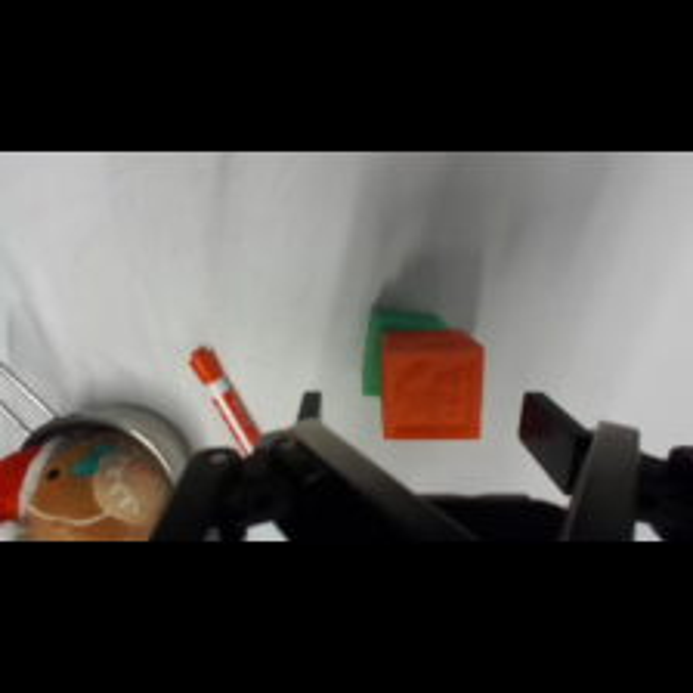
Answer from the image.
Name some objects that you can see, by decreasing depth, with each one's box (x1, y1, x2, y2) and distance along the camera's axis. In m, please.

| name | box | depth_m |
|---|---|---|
| red marker | [189, 350, 260, 455] | 0.307 |
| metal pot | [0, 362, 189, 483] | 0.300 |
| green cube block | [362, 309, 449, 396] | 0.269 |
| gingerbread plush toy | [0, 433, 170, 541] | 0.267 |
| orange cube block | [381, 331, 486, 439] | 0.207 |

